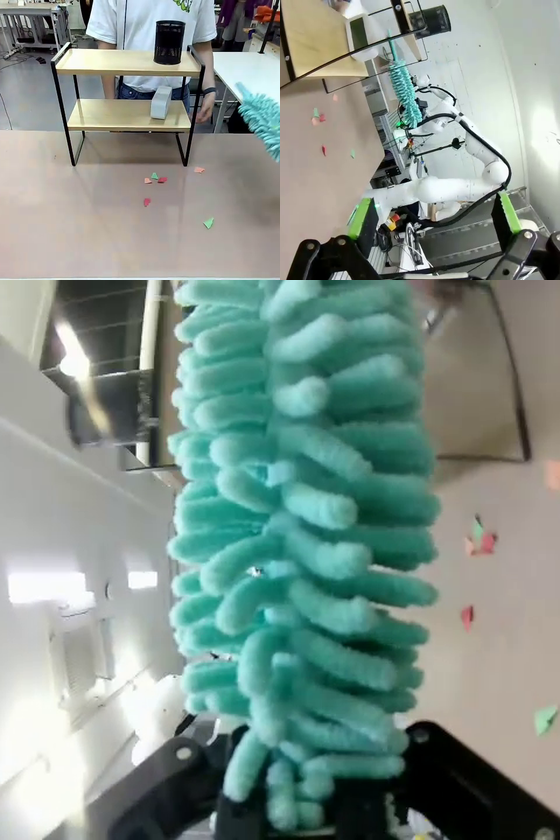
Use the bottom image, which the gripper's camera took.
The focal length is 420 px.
Prompt: Work out how far the point at 77,577 is from the camera's viewpoint. Answer in centimeters.
Response: 294 cm

Prompt: Taking 20 cm as the threshold, is the point at 292,739 beyond it from the camera?
Response: no

Prompt: Along the camera's optical axis, how much farther is the point at 100,508 than the point at 0,637 (centimeters)?
Response: 150 cm

